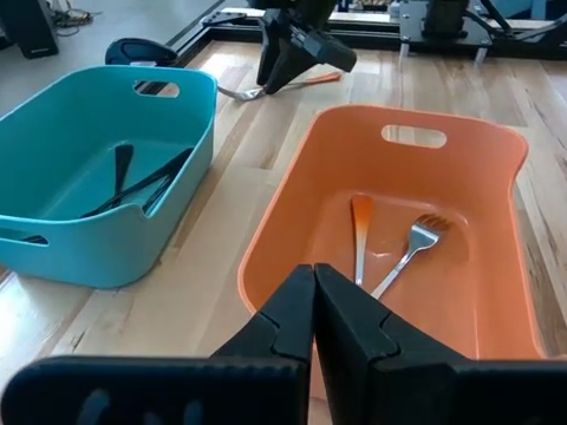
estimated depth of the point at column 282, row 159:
15 in
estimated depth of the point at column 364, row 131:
12 in
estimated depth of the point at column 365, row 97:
19 in
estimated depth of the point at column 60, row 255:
9 in
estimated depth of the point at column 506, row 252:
9 in
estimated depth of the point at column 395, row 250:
11 in
